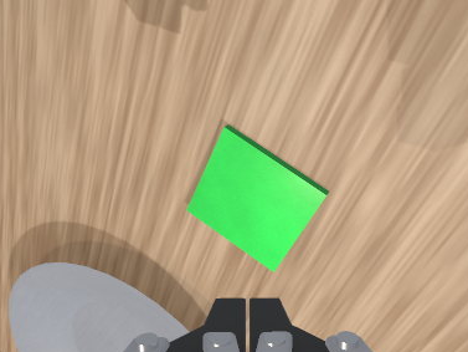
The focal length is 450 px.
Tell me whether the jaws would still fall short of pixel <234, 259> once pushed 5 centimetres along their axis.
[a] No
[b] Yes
[b] Yes
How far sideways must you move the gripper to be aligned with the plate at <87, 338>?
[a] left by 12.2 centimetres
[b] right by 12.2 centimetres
[a] left by 12.2 centimetres
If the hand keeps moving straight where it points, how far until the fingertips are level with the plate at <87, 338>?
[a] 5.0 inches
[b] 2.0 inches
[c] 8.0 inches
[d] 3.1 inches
[c] 8.0 inches
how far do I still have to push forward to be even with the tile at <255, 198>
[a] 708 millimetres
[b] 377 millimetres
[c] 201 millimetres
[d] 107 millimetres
[d] 107 millimetres
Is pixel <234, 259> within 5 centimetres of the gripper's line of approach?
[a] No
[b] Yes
[b] Yes
